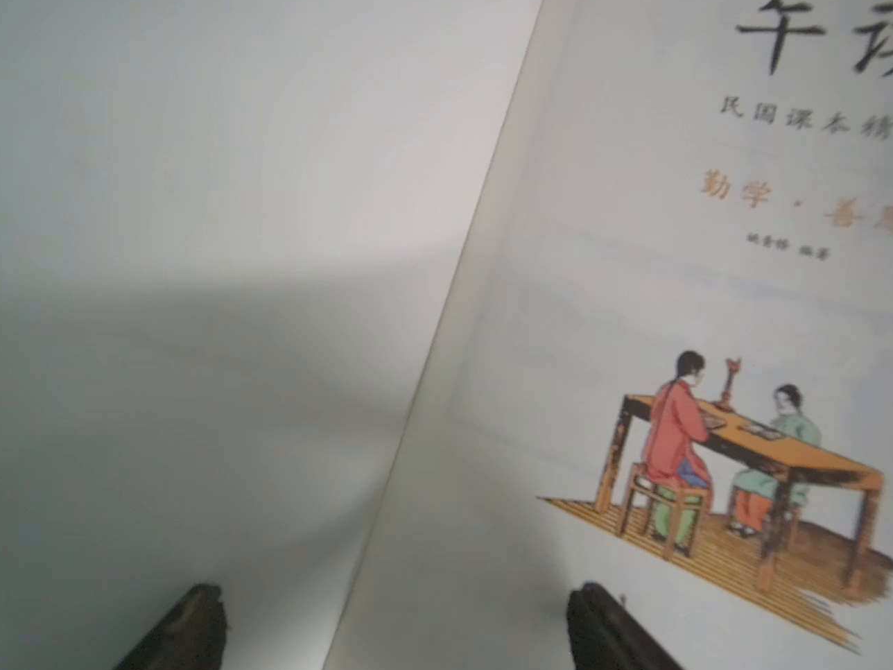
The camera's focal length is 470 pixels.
Tell me the end-effector-frame translation to the book. Answer in inches.
right by 3.0; up by 1.0; forward by 1.0

